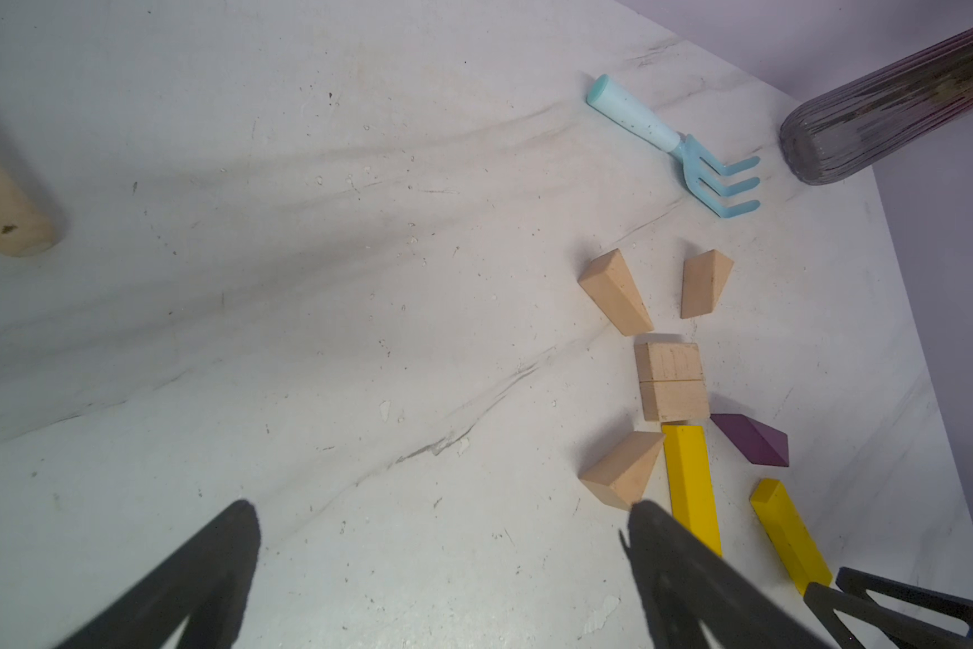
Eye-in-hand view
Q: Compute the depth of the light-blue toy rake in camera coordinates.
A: The light-blue toy rake has a depth from the camera of 34.5 centimeters.
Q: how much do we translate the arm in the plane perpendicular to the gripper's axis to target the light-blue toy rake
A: Lining the jaws up with the light-blue toy rake requires a translation of 14.7 centimeters to the right and 9.5 centimeters up.
